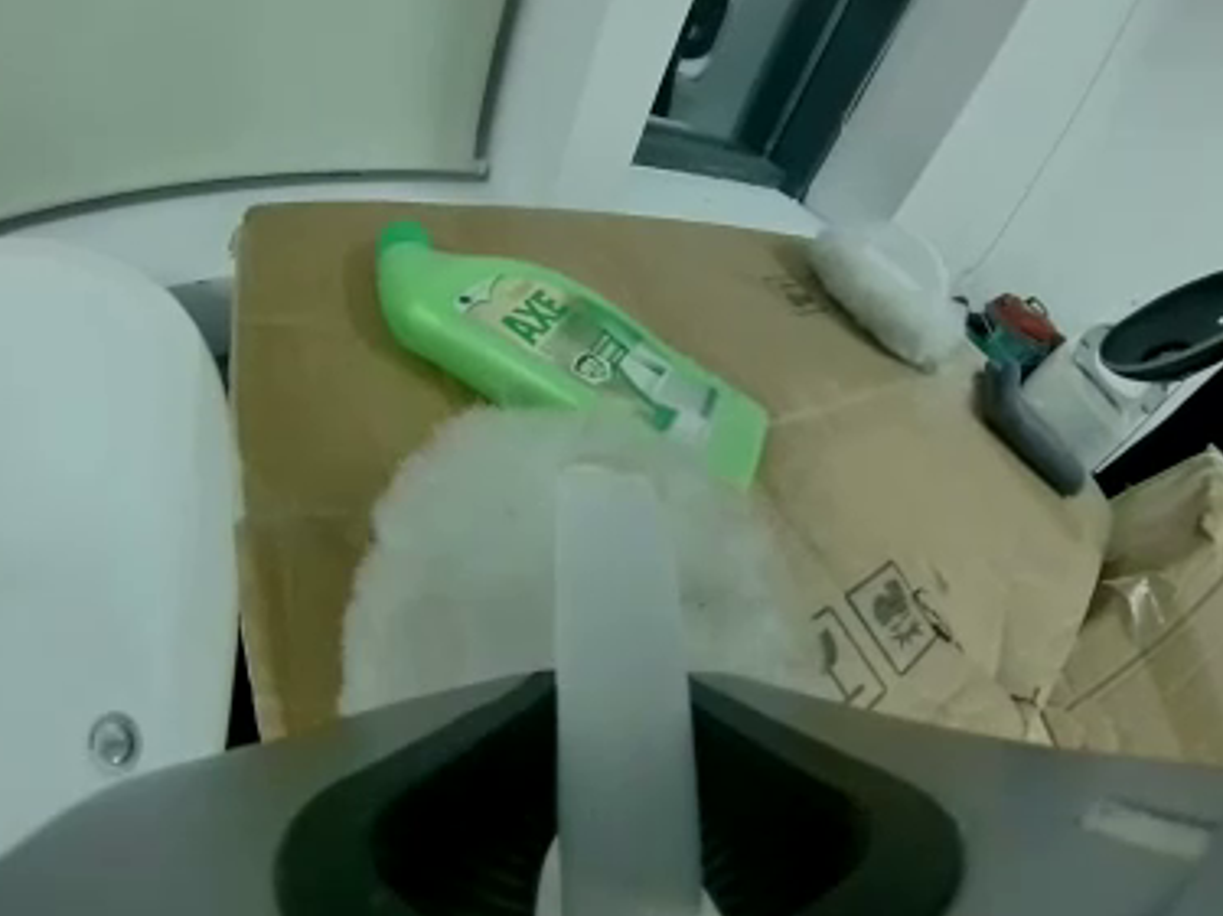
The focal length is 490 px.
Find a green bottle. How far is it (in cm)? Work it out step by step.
Position in the image: (565, 356)
Edge pixels: (377, 286), (768, 422)
Span in the image = √((768 - 377)² + (422 - 286)²) = 414 px
Real span ≈ 20.8 cm
Distance = focal length × real span / span in the image = 490 × 20.8 / 414 = 24.6 cm
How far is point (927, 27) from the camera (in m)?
0.775
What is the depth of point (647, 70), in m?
0.450
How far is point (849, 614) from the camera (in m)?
0.224
